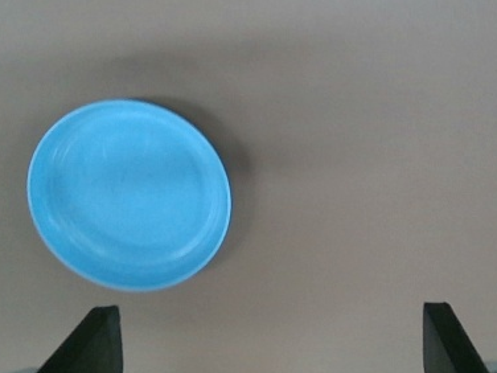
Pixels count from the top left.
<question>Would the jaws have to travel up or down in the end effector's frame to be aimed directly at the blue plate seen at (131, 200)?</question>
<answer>down</answer>
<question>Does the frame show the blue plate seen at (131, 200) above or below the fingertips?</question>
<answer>above</answer>
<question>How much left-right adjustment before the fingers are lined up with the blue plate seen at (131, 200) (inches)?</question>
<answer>6.4 inches left</answer>
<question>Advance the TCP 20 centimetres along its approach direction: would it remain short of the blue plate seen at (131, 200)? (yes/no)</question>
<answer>yes</answer>
